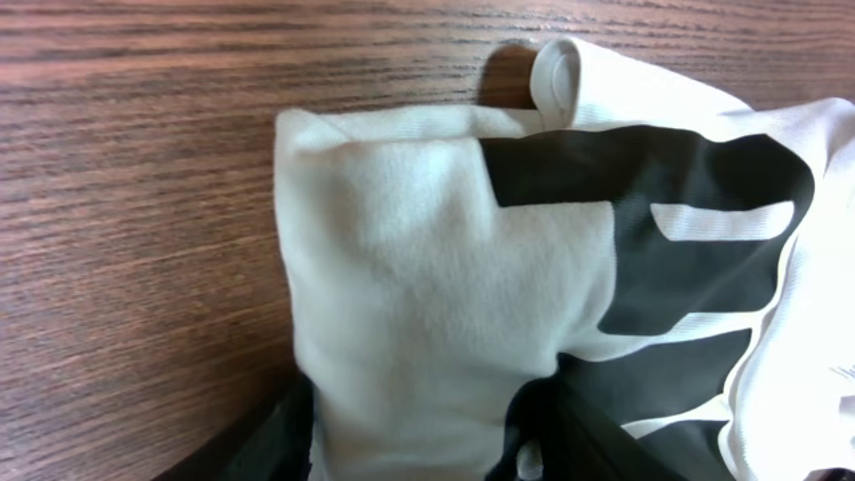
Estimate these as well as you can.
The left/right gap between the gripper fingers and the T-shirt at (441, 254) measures 0.003 m right.
